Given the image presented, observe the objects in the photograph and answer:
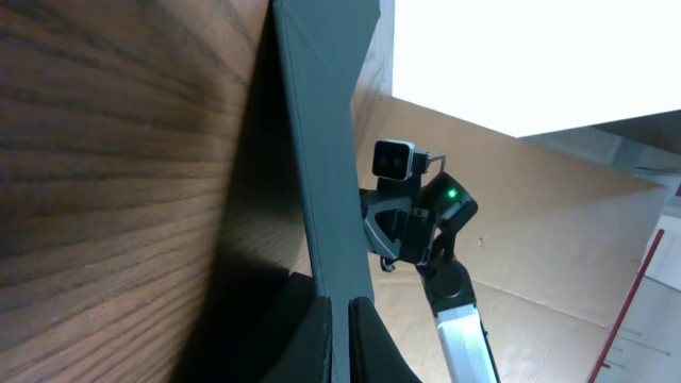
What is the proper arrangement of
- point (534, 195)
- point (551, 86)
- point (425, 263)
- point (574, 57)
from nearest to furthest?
point (425, 263), point (574, 57), point (551, 86), point (534, 195)

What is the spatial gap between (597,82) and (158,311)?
58.3 cm

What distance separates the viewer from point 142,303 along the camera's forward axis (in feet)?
0.318

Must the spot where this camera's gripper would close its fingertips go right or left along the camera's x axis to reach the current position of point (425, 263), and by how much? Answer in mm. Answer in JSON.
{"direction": "right", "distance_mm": 85}

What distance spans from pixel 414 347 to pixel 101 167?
1102 mm

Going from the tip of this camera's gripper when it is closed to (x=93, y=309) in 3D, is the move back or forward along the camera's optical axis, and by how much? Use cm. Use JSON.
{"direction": "back", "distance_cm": 1.7}

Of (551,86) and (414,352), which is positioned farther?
(414,352)

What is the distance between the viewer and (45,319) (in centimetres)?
6.6

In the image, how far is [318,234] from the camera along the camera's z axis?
13.0 centimetres

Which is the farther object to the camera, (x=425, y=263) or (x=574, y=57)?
(x=574, y=57)

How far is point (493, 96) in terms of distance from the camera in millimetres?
719

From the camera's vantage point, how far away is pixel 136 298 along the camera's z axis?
0.306ft

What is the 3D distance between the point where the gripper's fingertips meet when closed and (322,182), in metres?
0.066

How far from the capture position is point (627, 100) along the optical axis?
0.475 meters

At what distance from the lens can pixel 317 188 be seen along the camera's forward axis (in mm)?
138

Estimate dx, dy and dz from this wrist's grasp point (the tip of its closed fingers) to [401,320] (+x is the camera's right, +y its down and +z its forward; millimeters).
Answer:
(175, 352, 937)

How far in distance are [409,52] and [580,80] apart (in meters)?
0.307

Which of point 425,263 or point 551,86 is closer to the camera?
point 425,263

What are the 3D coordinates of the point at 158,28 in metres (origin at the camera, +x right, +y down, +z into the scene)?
(-0.037, -0.033, 0.068)

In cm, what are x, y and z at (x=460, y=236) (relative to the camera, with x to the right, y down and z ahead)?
(33.2, 12.8, 98.3)

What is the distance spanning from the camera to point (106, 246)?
76 mm

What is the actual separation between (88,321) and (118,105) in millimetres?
50

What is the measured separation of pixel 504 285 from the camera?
0.976 metres

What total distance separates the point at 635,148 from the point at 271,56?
3.743 ft

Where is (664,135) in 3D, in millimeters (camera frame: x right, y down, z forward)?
(802, -140, 854)

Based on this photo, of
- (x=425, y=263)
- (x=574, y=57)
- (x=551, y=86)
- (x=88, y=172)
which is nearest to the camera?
(x=88, y=172)

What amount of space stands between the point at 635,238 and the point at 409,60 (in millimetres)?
800
